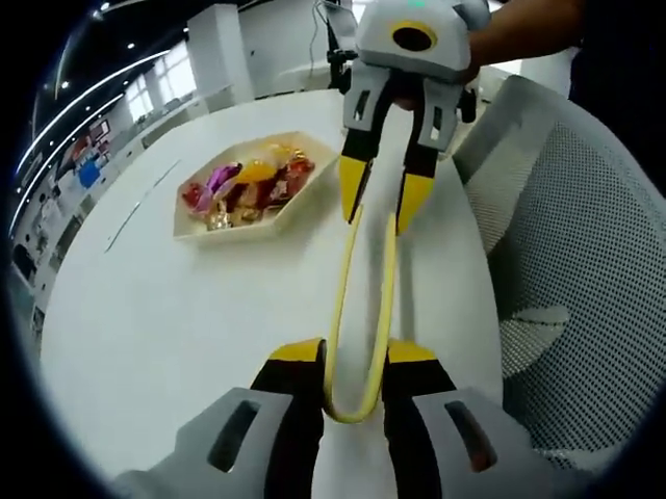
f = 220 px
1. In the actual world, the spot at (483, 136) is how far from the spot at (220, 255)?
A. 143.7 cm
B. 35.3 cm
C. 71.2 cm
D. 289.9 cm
B
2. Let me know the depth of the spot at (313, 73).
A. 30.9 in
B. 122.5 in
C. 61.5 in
C
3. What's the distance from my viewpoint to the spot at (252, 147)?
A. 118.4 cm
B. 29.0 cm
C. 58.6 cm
B
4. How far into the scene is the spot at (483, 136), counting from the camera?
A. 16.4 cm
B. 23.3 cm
B
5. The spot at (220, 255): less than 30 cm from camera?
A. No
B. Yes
B
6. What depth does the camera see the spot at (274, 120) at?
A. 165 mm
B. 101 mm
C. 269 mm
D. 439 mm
D
